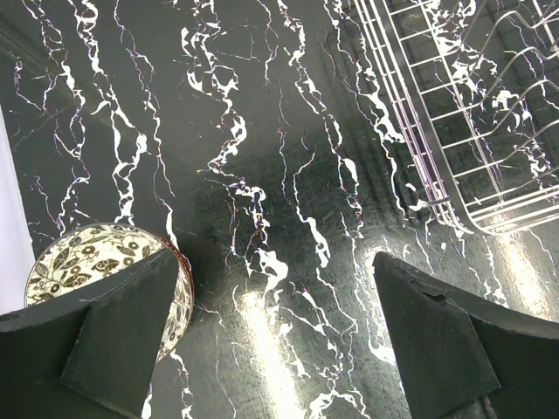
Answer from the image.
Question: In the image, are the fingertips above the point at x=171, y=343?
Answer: Yes.

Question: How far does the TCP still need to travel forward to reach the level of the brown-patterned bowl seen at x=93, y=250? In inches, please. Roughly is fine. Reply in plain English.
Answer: The approach-axis offset between the TCP and the brown-patterned bowl is 3 in.

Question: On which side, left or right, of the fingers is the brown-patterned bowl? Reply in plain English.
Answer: For alignment with the brown-patterned bowl, the direction of travel is left.

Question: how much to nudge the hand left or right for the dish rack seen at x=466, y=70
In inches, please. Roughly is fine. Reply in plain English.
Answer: The left-right offset of the dish rack with respect to the end effector is 8 in right.

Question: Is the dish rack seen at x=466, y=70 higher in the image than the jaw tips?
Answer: Yes.

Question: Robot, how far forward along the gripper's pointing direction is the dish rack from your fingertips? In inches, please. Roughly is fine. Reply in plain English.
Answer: The along-axis distance from the fingertips to the dish rack works out to 11 in.

